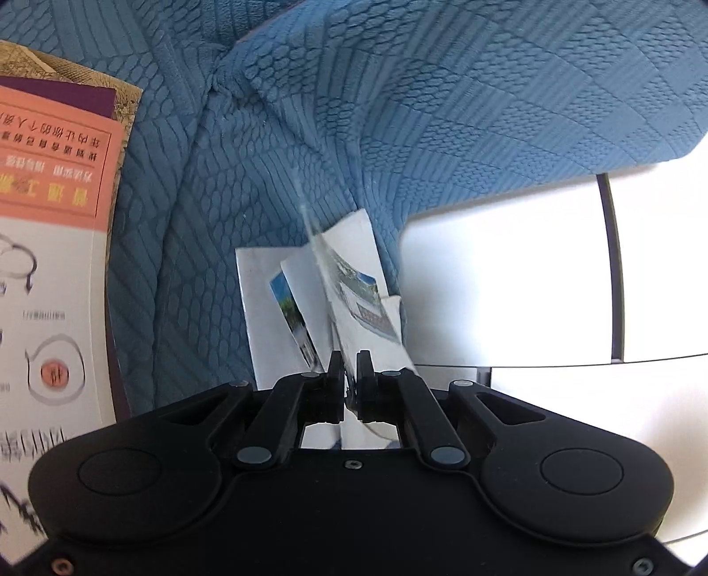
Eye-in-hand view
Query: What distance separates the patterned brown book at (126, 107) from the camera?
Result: 4.7 in
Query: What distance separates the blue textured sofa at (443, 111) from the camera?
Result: 9.4 in
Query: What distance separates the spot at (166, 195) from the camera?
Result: 6.0 in
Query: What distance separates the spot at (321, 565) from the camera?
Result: 1.3 in
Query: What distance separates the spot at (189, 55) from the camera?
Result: 6.0 in
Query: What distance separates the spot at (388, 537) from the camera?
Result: 1.5 in
